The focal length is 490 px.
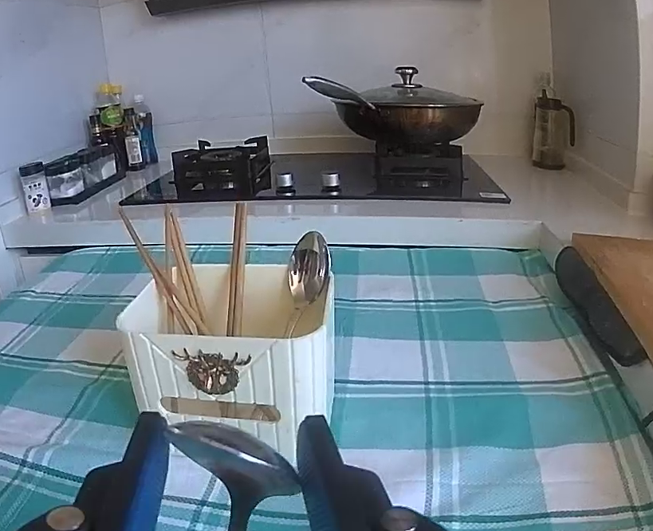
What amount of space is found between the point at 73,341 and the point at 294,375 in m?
0.364

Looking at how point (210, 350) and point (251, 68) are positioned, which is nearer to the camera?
point (210, 350)

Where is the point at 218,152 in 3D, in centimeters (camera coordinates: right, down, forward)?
(-24.5, -26.6, 110.9)

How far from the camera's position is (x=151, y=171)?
121.7 cm

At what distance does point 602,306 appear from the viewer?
0.490 m

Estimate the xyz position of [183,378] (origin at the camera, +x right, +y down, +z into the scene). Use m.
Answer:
(-0.104, 0.083, 0.343)

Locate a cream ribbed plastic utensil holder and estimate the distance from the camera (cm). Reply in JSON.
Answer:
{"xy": [231, 359], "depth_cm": 33.2}

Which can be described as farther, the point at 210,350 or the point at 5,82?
the point at 5,82

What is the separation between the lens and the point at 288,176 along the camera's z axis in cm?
90.6

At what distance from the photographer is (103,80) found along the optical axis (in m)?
1.229

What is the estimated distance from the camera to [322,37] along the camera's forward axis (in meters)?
1.195

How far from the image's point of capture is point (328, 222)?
2.577 feet

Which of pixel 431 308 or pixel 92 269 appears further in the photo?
pixel 92 269

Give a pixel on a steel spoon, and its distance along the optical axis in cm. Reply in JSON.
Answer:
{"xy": [235, 462], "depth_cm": 11.9}

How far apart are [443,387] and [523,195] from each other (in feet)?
1.800

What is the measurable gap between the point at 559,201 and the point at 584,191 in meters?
0.125

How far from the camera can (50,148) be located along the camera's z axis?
3.307 ft

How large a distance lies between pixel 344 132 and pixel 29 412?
42.11 inches

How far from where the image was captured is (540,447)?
1.242 ft
